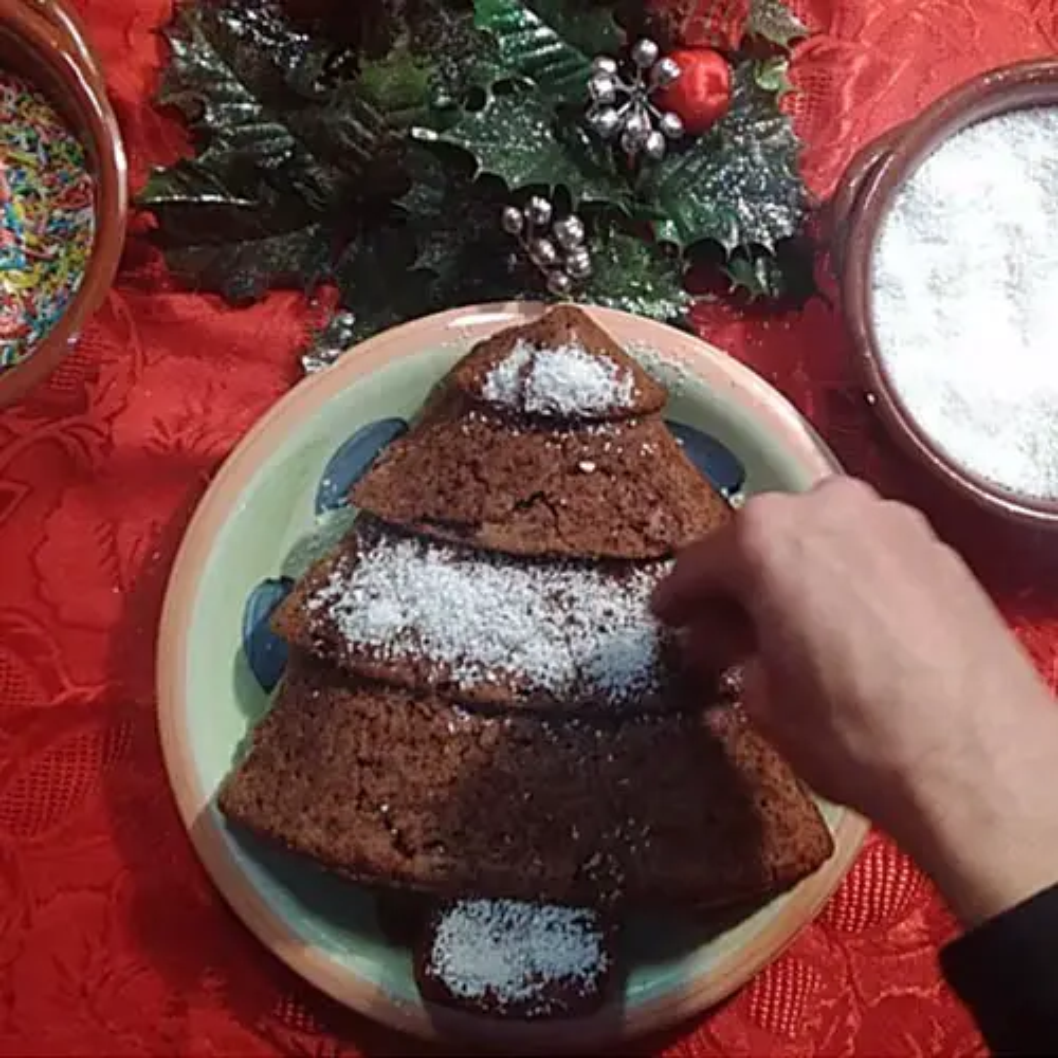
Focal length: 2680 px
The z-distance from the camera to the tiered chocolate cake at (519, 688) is 1072 millimeters.
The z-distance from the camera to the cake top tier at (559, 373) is 1088 millimeters.
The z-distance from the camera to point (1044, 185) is 1168 millimeters.
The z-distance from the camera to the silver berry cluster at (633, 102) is 1153 millimeters.
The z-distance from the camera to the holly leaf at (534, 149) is 1151 millimeters.
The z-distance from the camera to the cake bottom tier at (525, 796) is 1070 millimeters.
